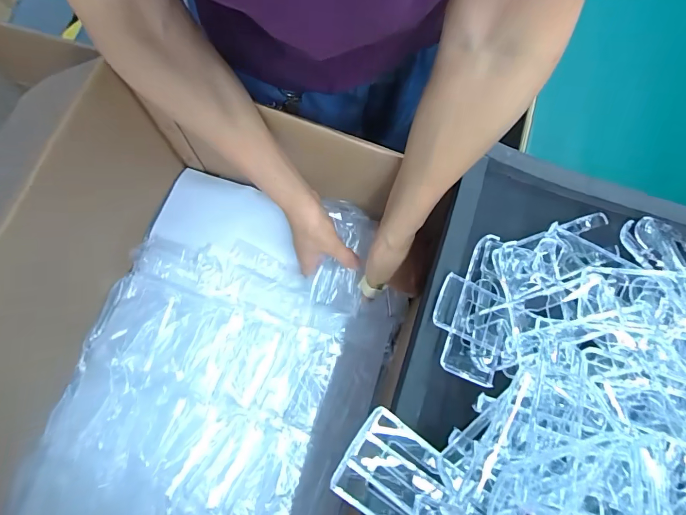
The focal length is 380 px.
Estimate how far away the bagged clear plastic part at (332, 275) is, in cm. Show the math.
Edge pixels: (348, 202), (333, 309)
Real span ≈ 13.3 cm
Span in pixels = √((348 - 333)² + (309 - 202)²) = 108 px
Depth = focal length · real span / span in pixels = 380 · 13.3 / 108 = 46.8 cm
